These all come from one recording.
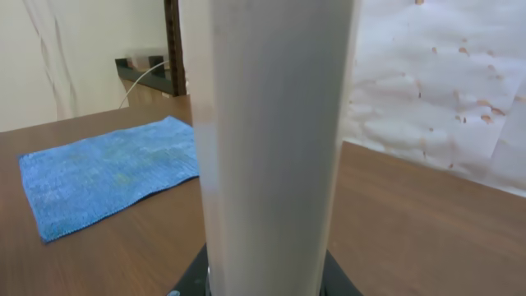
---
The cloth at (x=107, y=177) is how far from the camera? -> I'd estimate 42.7cm.
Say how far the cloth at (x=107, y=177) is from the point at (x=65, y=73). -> About 123.9cm, straight-line.
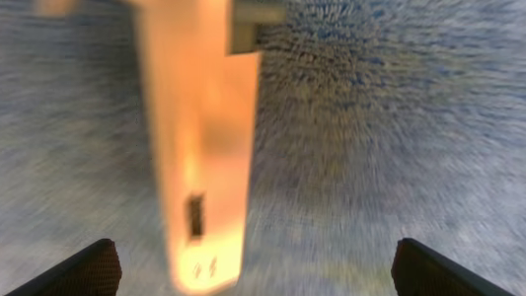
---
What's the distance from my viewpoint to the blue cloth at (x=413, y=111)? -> Approximately 11.7cm.
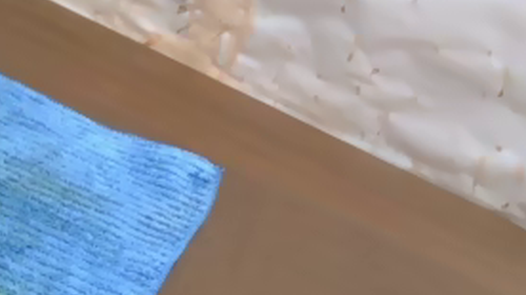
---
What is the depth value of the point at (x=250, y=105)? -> Roughly 60.8cm from the viewpoint.
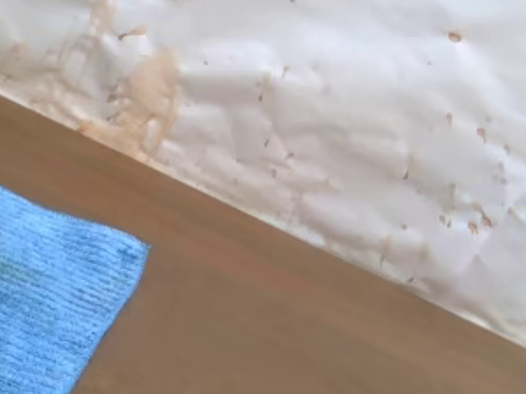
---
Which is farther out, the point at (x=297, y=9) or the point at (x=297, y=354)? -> The point at (x=297, y=9) is the more distant one.
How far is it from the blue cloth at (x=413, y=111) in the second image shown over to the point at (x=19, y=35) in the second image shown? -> That's roughly 14.3cm.
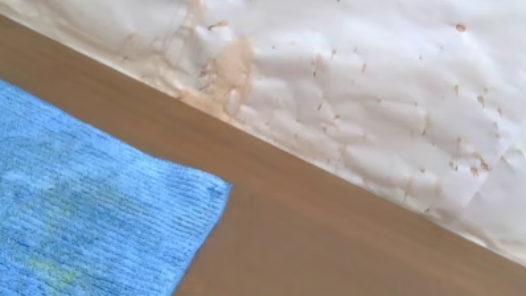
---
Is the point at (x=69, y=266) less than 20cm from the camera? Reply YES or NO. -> NO
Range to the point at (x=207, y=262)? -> Its depth is about 36.0cm.
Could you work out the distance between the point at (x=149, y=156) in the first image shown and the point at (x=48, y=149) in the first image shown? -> That's roughly 21.7cm.
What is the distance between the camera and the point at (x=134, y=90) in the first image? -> Maybe 138.1cm.
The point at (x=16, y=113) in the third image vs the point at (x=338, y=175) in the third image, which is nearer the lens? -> That's the point at (x=16, y=113) in the third image.
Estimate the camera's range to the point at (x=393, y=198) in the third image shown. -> Depth: 56.6cm.
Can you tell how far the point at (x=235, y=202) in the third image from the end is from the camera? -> Looks like 45.6cm.
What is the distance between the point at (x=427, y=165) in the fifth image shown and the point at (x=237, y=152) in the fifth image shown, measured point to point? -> Roughly 27.5cm in a straight line.
